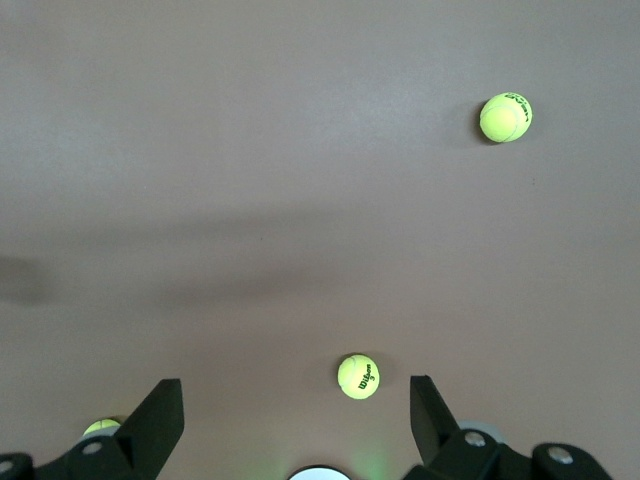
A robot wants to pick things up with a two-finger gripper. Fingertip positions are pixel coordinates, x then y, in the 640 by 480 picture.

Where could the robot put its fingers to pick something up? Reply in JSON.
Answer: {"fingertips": [[332, 376], [384, 370]]}

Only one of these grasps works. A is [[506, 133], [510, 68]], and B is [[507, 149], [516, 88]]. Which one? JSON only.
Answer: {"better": "B", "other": "finger_hits_object"}

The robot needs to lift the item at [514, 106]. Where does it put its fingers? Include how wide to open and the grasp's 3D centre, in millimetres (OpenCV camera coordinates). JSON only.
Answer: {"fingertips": [[499, 87], [504, 148]], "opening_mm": 85, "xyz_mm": [259, -177, 553]}

